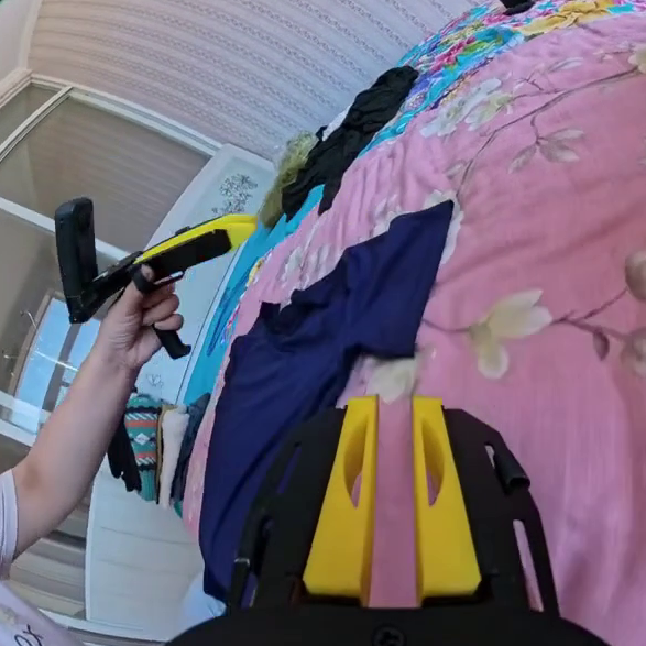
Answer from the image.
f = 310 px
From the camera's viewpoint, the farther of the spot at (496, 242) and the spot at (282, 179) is the spot at (282, 179).
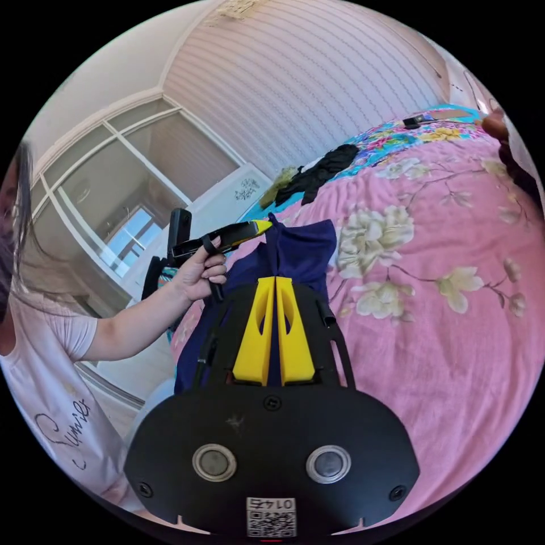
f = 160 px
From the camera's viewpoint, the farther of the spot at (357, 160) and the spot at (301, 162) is the spot at (301, 162).
